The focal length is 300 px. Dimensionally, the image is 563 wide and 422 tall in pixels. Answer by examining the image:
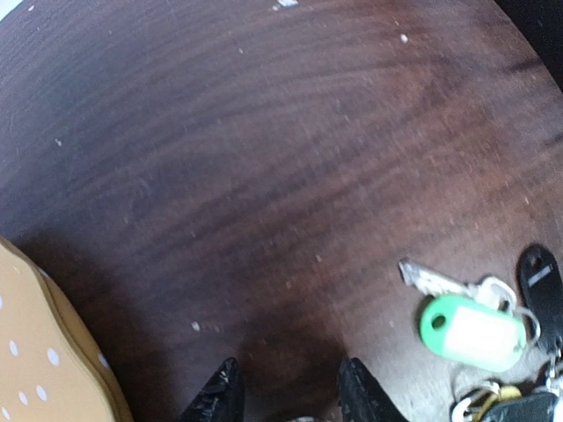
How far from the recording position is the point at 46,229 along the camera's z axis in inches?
4.24

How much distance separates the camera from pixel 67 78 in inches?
4.55

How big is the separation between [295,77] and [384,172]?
0.05 m

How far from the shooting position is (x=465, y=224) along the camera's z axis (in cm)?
9.6

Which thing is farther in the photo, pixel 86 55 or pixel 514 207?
pixel 86 55

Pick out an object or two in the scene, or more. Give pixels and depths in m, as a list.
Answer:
- black tag [538, 280]: 0.089 m
- green-tagged key [472, 331]: 0.087 m

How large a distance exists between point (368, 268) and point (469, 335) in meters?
0.05

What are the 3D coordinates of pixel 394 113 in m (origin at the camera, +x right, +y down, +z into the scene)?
(0.039, -0.040, 0.102)

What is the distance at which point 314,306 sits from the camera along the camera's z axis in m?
0.10

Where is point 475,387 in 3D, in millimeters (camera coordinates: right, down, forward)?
(74, 67, 89)

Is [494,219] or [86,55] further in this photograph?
[86,55]

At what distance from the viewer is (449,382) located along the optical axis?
0.298 ft

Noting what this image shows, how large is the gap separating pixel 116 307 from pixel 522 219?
0.17 meters

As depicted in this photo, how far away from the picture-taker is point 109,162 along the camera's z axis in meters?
0.11

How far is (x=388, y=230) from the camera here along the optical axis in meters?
0.10

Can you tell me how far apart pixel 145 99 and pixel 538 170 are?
0.17m

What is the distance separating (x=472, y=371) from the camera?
90 mm
